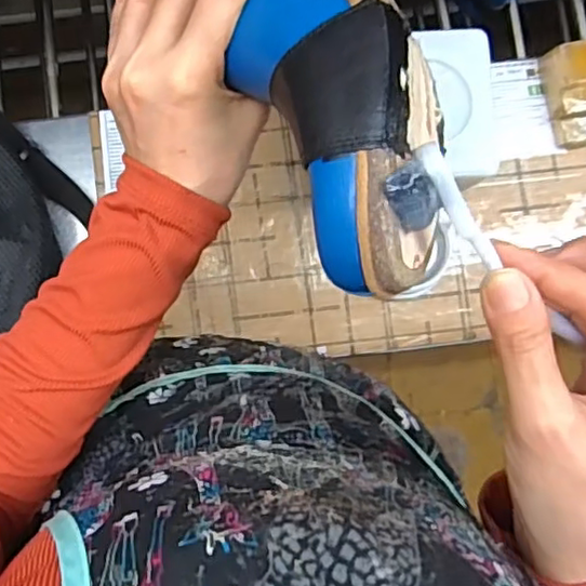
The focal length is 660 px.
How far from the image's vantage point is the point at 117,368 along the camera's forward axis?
33.1cm

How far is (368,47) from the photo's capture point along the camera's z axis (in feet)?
0.741

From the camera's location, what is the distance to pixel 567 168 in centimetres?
61.2

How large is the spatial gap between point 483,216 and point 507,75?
0.130 metres

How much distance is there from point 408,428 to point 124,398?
0.185 meters

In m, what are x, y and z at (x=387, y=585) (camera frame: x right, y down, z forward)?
(0.025, 0.084, 0.207)

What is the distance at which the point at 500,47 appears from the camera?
0.679 meters

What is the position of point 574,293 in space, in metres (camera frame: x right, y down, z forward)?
(0.096, -0.002, 0.255)

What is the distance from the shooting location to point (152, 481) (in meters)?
0.243

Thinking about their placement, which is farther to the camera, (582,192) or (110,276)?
(582,192)

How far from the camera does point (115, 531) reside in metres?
0.216

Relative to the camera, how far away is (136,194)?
303 millimetres

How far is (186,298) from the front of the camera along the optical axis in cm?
55.7

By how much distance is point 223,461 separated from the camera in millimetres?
249

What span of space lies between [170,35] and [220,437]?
189mm

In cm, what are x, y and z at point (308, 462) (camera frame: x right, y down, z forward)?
(0.3, 6.3, 26.1)

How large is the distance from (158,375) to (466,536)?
0.717 ft

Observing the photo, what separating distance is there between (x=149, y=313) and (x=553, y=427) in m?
0.179

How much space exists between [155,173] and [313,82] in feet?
0.323
